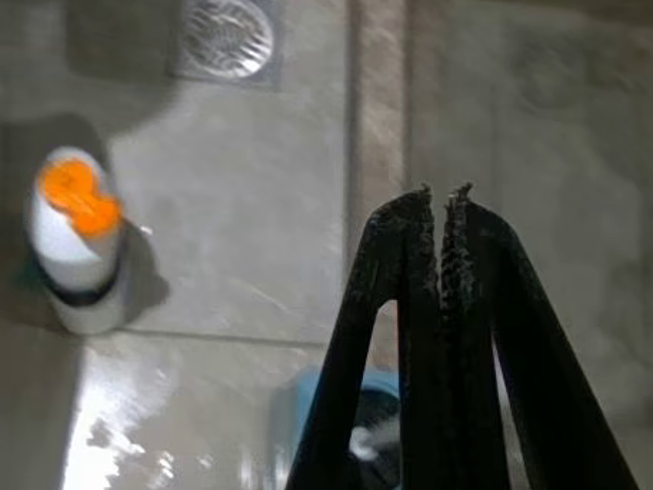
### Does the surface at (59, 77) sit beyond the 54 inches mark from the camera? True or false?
False.

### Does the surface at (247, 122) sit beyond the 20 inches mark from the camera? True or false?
True.

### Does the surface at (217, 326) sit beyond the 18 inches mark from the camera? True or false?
True.

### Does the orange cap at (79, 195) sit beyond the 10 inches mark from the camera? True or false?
True.

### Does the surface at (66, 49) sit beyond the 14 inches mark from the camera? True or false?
True.

